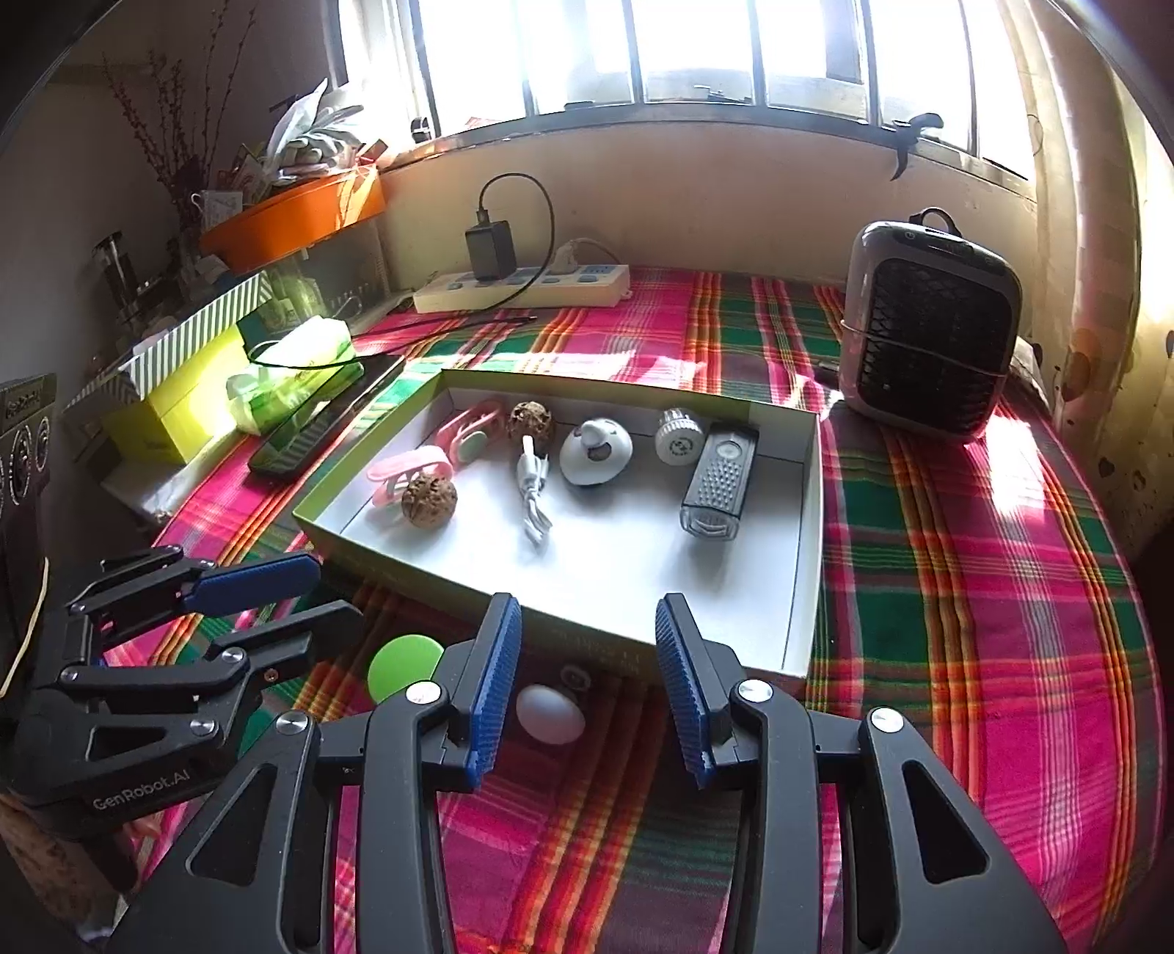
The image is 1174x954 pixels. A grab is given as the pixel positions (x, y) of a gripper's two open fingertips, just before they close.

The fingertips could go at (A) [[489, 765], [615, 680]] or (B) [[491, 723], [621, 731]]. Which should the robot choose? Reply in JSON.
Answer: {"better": "B", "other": "blocked"}

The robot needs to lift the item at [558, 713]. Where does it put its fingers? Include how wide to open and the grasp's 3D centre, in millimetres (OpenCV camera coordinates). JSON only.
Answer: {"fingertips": [[495, 682], [621, 765]], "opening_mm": 58, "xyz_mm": [-11, 83, 147]}

